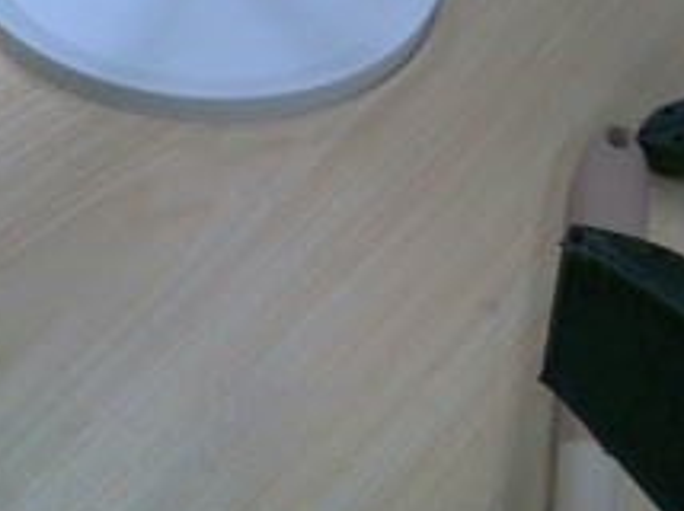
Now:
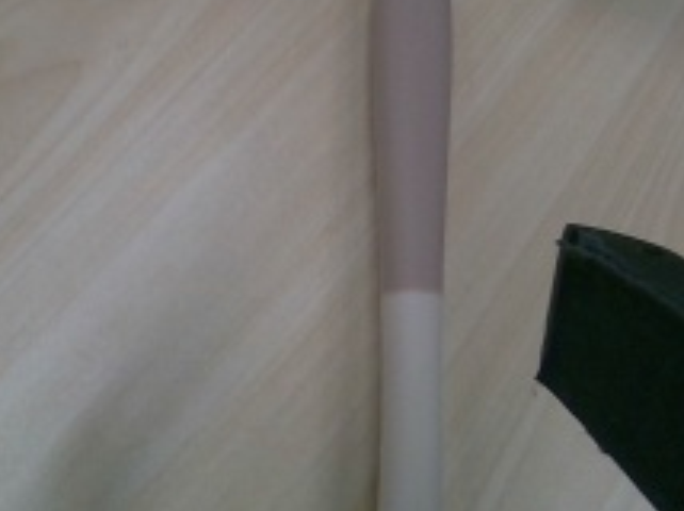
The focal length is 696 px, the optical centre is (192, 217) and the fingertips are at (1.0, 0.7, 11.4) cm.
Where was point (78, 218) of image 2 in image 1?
[208, 342]
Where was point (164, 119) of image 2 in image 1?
[284, 258]
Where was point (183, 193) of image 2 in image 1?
[301, 325]
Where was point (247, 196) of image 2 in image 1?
[358, 331]
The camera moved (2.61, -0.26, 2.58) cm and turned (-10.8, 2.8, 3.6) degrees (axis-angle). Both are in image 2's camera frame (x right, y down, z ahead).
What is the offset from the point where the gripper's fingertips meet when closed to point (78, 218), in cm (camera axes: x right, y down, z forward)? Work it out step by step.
Match in image 1: (208, 342)
Lens distortion: small
Corrected for the turn = (208, 342) rotated by (10.8, -2.8, -3.6) degrees = (178, 209)
Shift in x = 178 - 78 = 100 px
Pixels from centre = 178 - 192 = -14 px
Depth = (focal length * move right - pixels from centre * move ahead) / shift = (696 * 2.61 - (-14) * 2.58) / 100 = (1816.56 - (-36.12)) / 100 = 1852.68 / 100 = 18.5 cm
Right of the camera = (x - centre x) * depth / focal length = (78 - 192) * 18.5 / 696 = -3.0 cm
Down from the camera = (y - centre y) * depth / focal length = (218 - 217) * 18.5 / 696 = 0.0 cm
From the fingertips = (right, down, depth) - fingertips = (-3.0, 0.0, 18.5) - (1.0, 0.7, 11.4) = (-4.0, -0.7, 7.1) cm
Between the fingers? no
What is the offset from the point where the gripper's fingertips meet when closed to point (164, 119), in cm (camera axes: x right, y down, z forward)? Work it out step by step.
Match in image 1: (284, 258)
Lens distortion: small
Corrected for the turn = (284, 258) rotated by (10.8, -2.8, -3.6) degrees = (248, 122)
Shift in x = 248 - 164 = 84 px
Pixels from centre = 248 - 192 = 56 px
Depth = (focal length * move right - pixels from centre * move ahead) / shift = (696 * 2.61 - 56 * 2.58) / 84 = (1816.56 - 144.48) / 84 = 1672.08 / 84 = 19.9 cm
Right of the camera = (x - centre x) * depth / focal length = (164 - 192) * 19.9 / 696 = -0.8 cm
Down from the camera = (y - centre y) * depth / focal length = (119 - 217) * 19.9 / 696 = -2.8 cm
From the fingertips = (right, down, depth) - fingertips = (-0.8, -2.8, 19.9) - (1.0, 0.7, 11.4) = (-1.8, -3.5, 8.5) cm
Between the fingers? no
